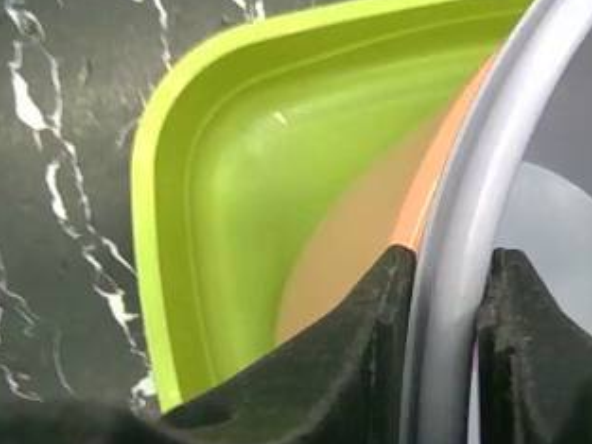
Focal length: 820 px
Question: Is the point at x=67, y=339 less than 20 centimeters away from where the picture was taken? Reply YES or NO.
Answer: NO

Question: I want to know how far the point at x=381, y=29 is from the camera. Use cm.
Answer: Around 35.9 centimeters.

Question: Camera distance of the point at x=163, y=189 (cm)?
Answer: It's 34.4 centimeters away.

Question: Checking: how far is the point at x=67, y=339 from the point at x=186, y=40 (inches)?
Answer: They're about 5.8 inches apart.

